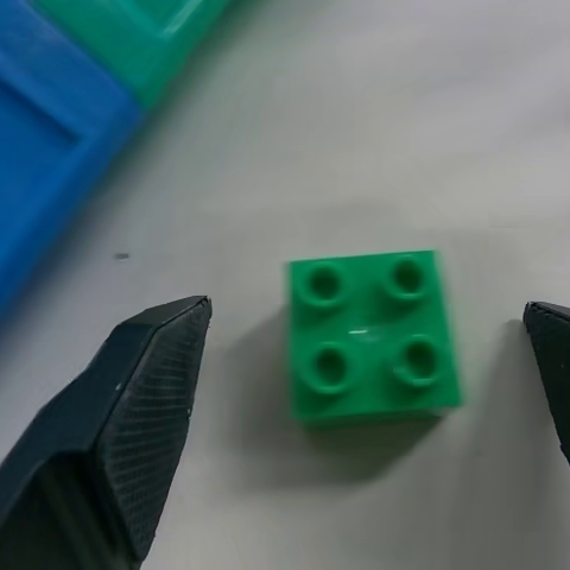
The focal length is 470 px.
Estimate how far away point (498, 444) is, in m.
0.100
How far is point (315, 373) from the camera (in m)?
0.090
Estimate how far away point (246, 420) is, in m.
0.105
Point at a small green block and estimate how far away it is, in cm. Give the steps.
Pixel: (373, 356)
Opposite edges: (364, 256), (378, 418)
Span in the image = √((378 - 364)² + (418 - 256)²) = 163 px
True span ≈ 3.3 cm
Depth = focal length × true span / span in the image = 470 × 3.3 / 163 = 9.5 cm
